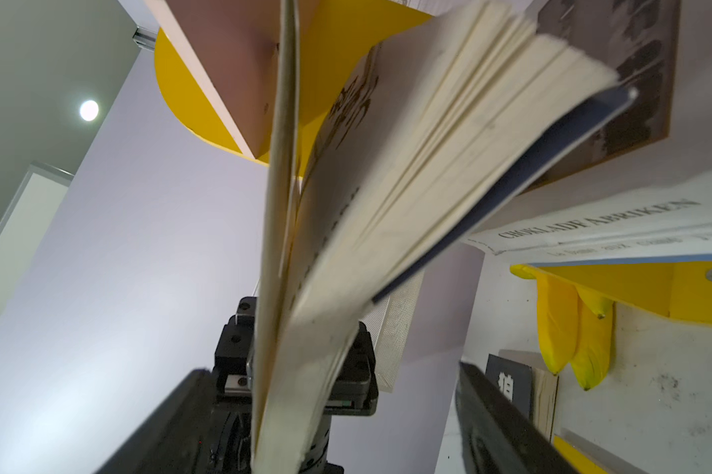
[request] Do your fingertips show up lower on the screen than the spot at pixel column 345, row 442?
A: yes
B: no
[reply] B
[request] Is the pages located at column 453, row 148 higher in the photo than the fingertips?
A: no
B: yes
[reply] B
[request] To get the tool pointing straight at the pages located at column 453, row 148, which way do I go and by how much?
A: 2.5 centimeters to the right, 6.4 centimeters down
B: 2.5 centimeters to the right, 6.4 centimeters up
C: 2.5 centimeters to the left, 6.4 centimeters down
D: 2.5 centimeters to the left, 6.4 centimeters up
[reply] B
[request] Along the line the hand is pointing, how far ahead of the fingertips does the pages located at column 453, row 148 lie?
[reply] 0.5 centimeters.
